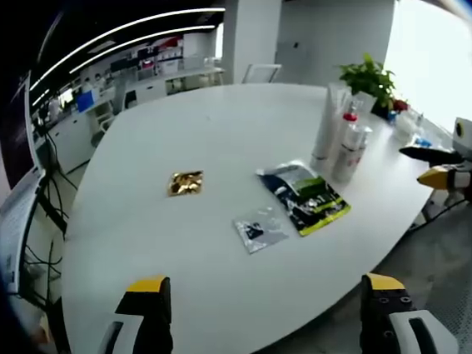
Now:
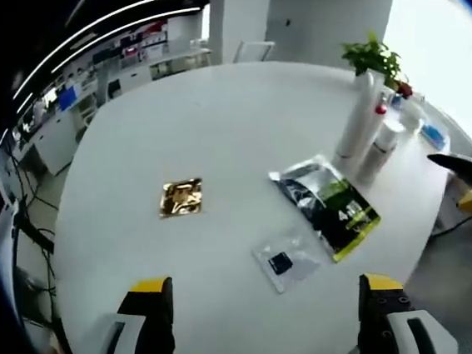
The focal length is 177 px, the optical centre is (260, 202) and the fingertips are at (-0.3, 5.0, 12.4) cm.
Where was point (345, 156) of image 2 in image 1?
[320, 157]
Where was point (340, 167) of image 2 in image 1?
[316, 167]
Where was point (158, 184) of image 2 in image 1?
[168, 173]
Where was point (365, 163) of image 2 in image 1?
[337, 162]
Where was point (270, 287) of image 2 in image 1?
[244, 249]
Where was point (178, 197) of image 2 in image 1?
[184, 182]
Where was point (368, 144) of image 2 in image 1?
[340, 147]
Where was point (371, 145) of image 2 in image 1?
[340, 146]
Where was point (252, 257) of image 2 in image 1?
[233, 227]
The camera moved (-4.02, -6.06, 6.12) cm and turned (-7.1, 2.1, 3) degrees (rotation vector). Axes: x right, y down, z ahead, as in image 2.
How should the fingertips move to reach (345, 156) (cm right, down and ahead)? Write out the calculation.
In image 1: (320, 157)
Lens distortion: too large to triangulate
Estimated depth ≈ 26.9 cm
Right of the camera ≈ 14.4 cm
Down from the camera ≈ -8.0 cm
From the fingertips = (right, down, depth) - fingertips = (14.4, -8.0, 26.9) - (-0.3, 5.0, 12.4) = (14.7, -13.0, 14.5) cm
Would the fingertips close on that exact spot? no
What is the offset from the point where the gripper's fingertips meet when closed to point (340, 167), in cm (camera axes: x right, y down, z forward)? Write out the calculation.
In image 1: (316, 167)
Lens distortion: too large to triangulate
Estimated depth ≈ 28.6 cm
Right of the camera ≈ 14.1 cm
Down from the camera ≈ -6.4 cm
From the fingertips = (right, down, depth) - fingertips = (14.1, -6.4, 28.6) - (-0.3, 5.0, 12.4) = (14.4, -11.4, 16.2) cm
Would the fingertips close on that exact spot? no
